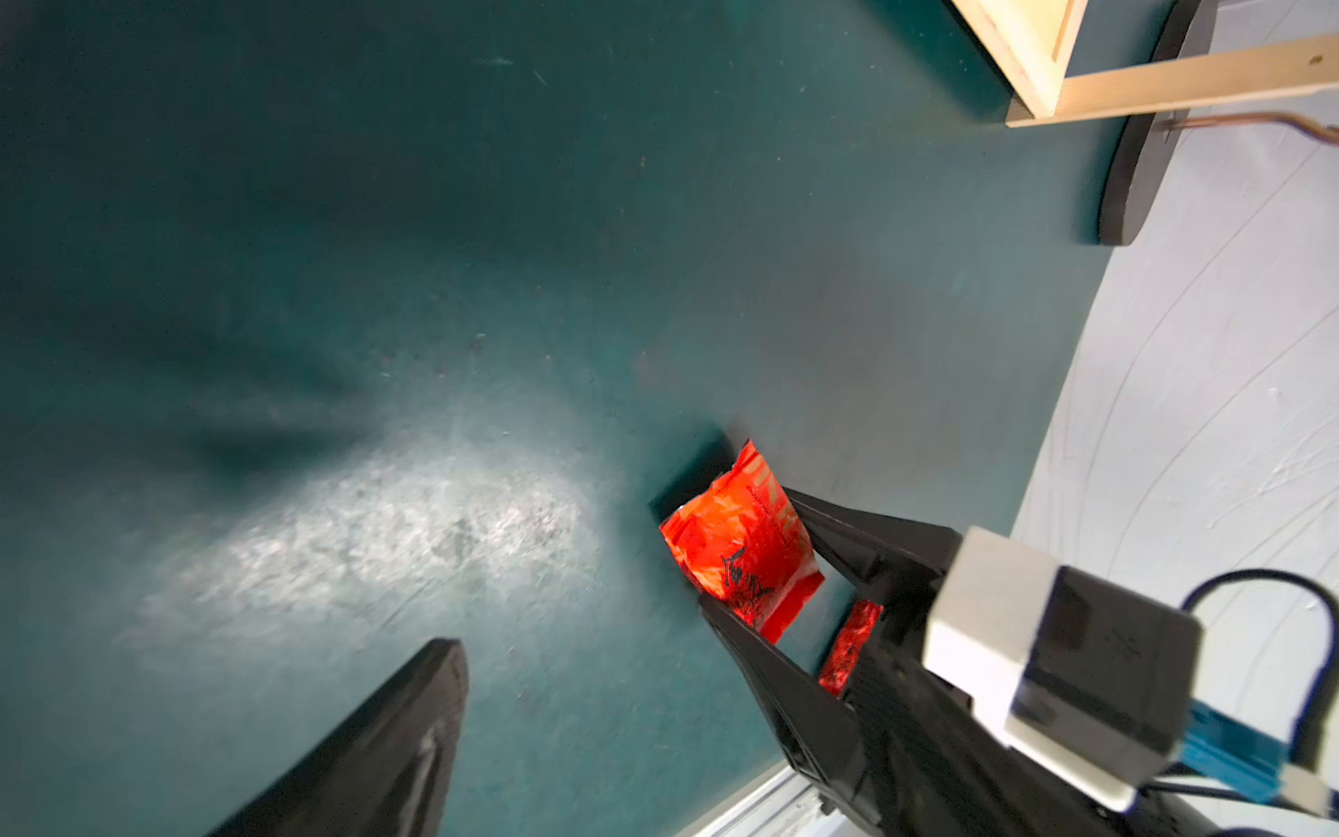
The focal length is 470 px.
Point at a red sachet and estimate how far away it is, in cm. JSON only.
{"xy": [736, 536], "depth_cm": 19.4}
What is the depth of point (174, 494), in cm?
10.2
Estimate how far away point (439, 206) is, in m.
0.118
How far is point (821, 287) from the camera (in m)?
0.221
